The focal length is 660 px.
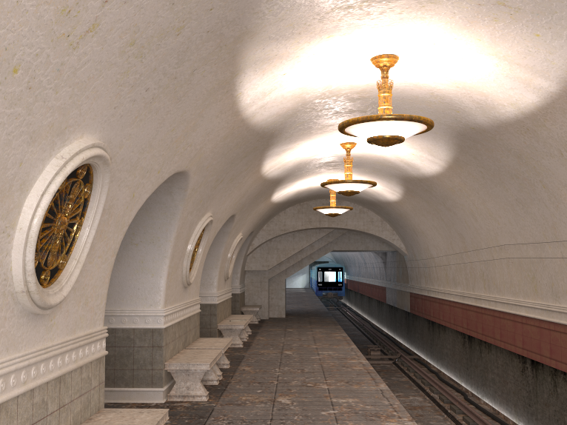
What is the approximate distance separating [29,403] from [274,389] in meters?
5.68

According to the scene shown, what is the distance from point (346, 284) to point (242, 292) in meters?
28.7

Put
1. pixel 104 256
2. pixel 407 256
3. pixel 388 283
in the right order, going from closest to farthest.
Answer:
1. pixel 104 256
2. pixel 407 256
3. pixel 388 283

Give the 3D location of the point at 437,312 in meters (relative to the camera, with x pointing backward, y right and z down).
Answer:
(-17.68, 4.15, 2.68)

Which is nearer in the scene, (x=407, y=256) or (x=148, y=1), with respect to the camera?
(x=148, y=1)

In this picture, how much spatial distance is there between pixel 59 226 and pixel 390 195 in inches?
517

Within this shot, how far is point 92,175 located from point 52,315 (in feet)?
3.39

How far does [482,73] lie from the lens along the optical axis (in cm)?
705

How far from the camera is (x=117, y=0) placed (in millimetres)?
3491

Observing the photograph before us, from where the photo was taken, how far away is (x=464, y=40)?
20.8 feet

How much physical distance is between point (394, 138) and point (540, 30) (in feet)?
5.71

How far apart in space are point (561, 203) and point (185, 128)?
203 inches

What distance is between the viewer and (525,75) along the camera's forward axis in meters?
6.64

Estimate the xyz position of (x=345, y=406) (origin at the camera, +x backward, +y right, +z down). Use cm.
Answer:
(-837, 79, 248)

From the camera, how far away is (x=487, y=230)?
12.1 meters

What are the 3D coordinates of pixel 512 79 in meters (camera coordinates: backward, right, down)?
(-6.89, 2.39, -1.38)

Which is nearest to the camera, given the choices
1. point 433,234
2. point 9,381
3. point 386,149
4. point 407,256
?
point 9,381

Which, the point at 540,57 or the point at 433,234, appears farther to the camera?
the point at 433,234

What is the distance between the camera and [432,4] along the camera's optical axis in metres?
5.63

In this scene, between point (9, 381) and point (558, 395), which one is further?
point (558, 395)

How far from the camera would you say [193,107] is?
5.94 meters

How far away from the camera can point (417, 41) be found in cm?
652

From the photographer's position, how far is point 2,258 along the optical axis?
375cm
